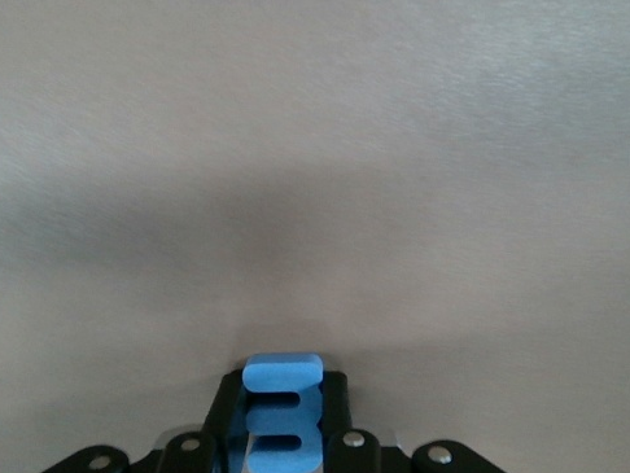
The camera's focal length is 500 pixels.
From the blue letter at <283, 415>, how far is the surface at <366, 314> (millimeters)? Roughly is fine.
38
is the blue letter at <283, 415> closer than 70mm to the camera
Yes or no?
No
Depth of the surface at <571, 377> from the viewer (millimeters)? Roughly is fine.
157
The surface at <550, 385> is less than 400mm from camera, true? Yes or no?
Yes
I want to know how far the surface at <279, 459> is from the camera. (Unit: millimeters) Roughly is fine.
150
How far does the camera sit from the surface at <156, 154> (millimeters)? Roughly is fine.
148
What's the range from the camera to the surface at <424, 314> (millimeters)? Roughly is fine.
155
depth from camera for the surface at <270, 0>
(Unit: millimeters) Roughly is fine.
141
